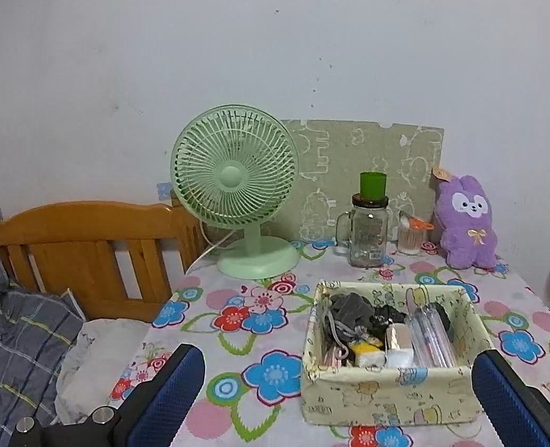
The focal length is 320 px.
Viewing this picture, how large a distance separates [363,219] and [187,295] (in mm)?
360

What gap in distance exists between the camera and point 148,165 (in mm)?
758

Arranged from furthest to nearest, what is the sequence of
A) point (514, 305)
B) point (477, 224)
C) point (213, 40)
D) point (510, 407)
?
1. point (213, 40)
2. point (477, 224)
3. point (514, 305)
4. point (510, 407)

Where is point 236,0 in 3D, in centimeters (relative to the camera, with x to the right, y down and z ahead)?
(-11.3, -50.2, 60.2)

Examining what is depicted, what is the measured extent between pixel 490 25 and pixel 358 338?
0.75 meters

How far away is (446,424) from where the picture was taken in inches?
10.46

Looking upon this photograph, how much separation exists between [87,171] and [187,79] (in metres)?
0.38

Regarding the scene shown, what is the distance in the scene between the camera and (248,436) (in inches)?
11.50

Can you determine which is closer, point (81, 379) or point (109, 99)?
point (81, 379)

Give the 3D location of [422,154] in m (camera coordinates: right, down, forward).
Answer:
(0.331, -0.165, 0.671)

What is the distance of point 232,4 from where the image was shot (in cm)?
60.6

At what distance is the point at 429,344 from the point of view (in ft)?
0.99

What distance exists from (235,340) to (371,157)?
48.7cm

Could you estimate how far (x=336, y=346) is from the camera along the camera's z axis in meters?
0.35

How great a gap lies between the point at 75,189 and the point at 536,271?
1.37m

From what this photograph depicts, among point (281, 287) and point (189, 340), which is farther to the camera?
point (281, 287)

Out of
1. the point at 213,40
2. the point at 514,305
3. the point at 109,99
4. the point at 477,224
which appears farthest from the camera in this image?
the point at 109,99

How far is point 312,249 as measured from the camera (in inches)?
28.36

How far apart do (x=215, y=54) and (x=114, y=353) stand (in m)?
0.65

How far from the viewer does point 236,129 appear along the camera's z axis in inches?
19.12

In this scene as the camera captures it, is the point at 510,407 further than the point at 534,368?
No

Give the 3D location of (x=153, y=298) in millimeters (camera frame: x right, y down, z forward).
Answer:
(-354, 203, 861)

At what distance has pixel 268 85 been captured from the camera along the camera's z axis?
667mm
